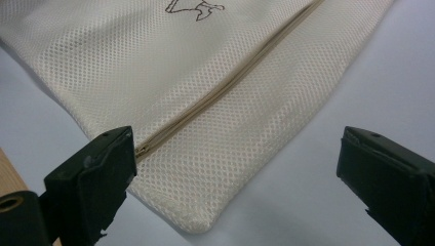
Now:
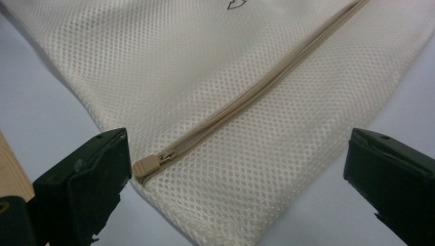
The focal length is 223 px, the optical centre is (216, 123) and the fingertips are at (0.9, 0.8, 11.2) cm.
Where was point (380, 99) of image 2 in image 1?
[329, 86]
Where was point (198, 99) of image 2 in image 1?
[169, 100]
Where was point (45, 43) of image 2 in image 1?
[34, 64]
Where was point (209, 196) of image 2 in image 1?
[179, 179]
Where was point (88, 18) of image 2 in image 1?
[71, 40]
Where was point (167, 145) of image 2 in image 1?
[142, 141]
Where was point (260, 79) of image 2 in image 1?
[223, 78]
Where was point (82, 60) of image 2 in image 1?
[68, 76]
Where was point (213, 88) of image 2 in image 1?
[182, 89]
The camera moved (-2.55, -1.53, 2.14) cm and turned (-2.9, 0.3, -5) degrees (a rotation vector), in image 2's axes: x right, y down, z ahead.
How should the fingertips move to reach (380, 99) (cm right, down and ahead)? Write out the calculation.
Same point in image 1: (329, 86)
Lens distortion: small
With the camera's turn undone = (329, 86) rotated by (2.9, -0.3, 5) degrees = (332, 84)
Parallax in x = 332 − 380 = -48 px
Pixels from centre = 332 − 216 = 116 px
Depth = (focal length × move right − pixels from centre × move ahead) ÷ parallax = (223 × (-2.55) − 116 × 2.14) ÷ (-48) = (-568.65 − 248.24) ÷ (-48) = -816.89 ÷ (-48) = 17.0 cm
Right of the camera = (x − centre x) × depth ÷ focal length = (380 − 216) × 17.0 ÷ 223 = 12.5 cm
Down from the camera = (y − centre y) × depth ÷ focal length = (99 − 123) × 17.0 ÷ 223 = -1.8 cm
Offset = (right, down, depth) − fingertips = (12.5, -1.8, 17.0) − (0.9, 0.8, 11.2) = (11.6, -2.6, 5.8) cm
Between the fingers? no
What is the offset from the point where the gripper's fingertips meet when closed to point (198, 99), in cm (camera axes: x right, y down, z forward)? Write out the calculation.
Same point in image 1: (169, 100)
Lens distortion: small
With the camera's turn undone = (169, 100) rotated by (2.9, -0.3, 5) degrees = (170, 84)
Parallax in x = 170 − 198 = -28 px
Pixels from centre = 170 − 216 = -46 px
Depth = (focal length × move right − pixels from centre × move ahead) ÷ parallax = (223 × (-2.55) − (-46) × 2.14) ÷ (-28) = (-568.65 − (-98.44)) ÷ (-28) = -470.21 ÷ (-28) = 16.8 cm
Right of the camera = (x − centre x) × depth ÷ focal length = (198 − 216) × 16.8 ÷ 223 = -1.4 cm
Down from the camera = (y − centre y) × depth ÷ focal length = (99 − 123) × 16.8 ÷ 223 = -1.8 cm
Offset = (right, down, depth) − fingertips = (-1.4, -1.8, 16.8) − (0.9, 0.8, 11.2) = (-2.3, -2.6, 5.6) cm
Between the fingers? no
